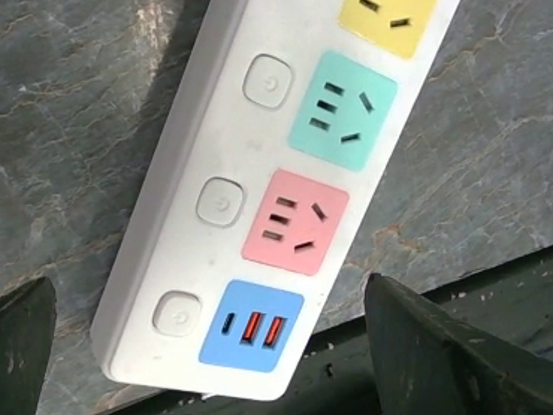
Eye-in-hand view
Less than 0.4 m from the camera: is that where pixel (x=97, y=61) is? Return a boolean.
True
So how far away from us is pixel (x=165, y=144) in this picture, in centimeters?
Approximately 19.8 cm
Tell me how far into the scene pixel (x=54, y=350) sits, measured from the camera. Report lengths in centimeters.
Approximately 21.4 cm
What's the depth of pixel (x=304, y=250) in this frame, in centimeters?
Approximately 21.5 cm
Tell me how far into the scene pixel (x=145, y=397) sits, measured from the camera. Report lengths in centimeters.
Approximately 24.8 cm
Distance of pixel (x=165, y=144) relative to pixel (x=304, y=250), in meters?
Approximately 0.063 m
